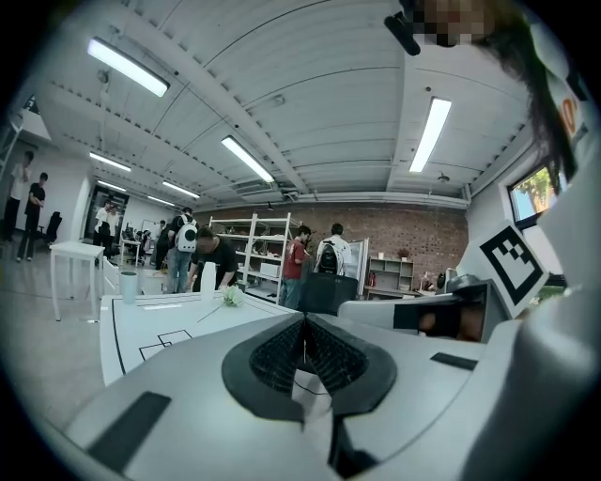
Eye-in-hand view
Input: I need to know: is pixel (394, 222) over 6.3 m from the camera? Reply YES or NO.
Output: NO
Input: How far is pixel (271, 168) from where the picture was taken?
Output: about 2.81 m
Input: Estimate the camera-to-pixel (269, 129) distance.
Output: about 1.76 m
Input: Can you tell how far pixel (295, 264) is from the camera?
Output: about 2.26 m
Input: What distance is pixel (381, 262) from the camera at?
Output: about 2.63 m
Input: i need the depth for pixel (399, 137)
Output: about 1.31 m
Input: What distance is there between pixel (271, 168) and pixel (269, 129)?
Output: about 1.07 m
